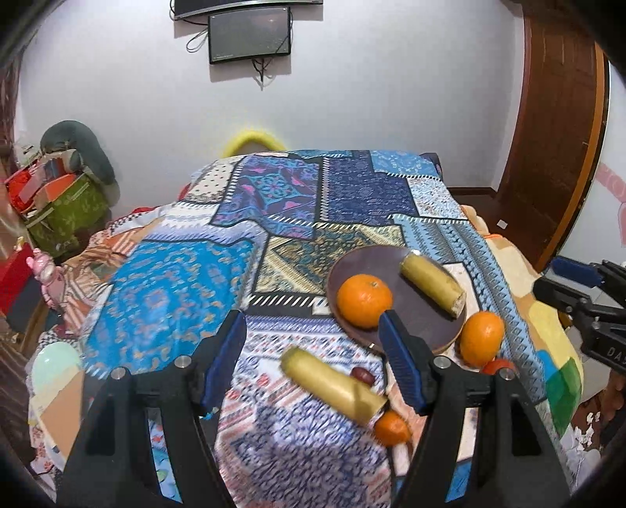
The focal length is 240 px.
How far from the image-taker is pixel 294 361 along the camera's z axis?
215 mm

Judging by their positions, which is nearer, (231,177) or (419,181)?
(231,177)

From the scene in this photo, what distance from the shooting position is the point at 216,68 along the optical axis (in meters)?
0.859

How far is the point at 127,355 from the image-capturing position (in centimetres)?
19.8

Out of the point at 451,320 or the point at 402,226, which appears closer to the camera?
the point at 451,320

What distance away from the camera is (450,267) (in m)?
0.347

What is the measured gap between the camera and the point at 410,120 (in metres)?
1.258

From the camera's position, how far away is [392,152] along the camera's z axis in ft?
1.970

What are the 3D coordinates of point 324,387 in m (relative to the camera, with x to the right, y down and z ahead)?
(0.010, 0.126, 0.197)

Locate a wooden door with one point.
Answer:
(556, 129)

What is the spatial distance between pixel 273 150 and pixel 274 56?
1.715 ft

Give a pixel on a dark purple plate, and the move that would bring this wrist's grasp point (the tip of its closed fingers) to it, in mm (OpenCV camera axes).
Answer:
[421,309], offset (141, 40, 157)

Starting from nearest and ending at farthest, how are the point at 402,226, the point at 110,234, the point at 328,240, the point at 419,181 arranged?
the point at 328,240
the point at 402,226
the point at 419,181
the point at 110,234

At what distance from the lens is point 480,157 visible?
1542 millimetres

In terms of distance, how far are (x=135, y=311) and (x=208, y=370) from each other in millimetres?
248

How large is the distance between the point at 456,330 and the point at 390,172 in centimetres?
42.7

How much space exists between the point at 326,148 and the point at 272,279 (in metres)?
1.164

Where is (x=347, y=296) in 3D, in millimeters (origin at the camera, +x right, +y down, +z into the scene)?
(36, 47, 252)

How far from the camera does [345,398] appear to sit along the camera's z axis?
0.616 feet
